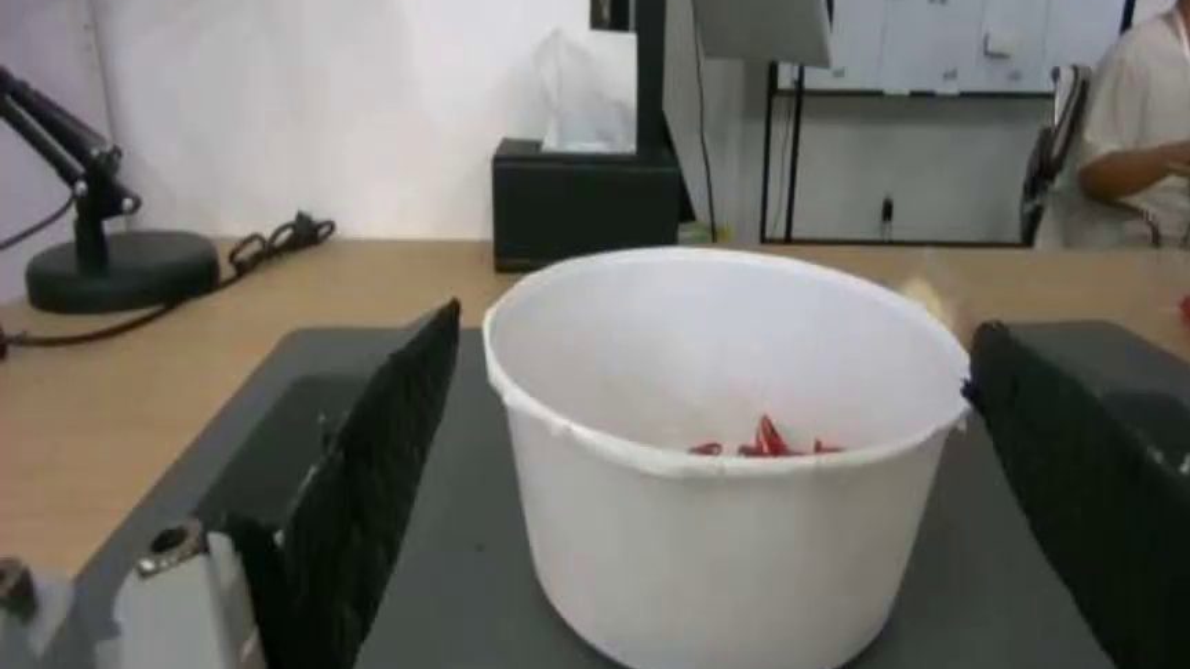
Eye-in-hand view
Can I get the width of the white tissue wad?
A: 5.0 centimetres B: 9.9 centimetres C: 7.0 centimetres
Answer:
B
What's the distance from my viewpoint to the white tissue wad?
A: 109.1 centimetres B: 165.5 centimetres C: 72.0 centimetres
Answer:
C
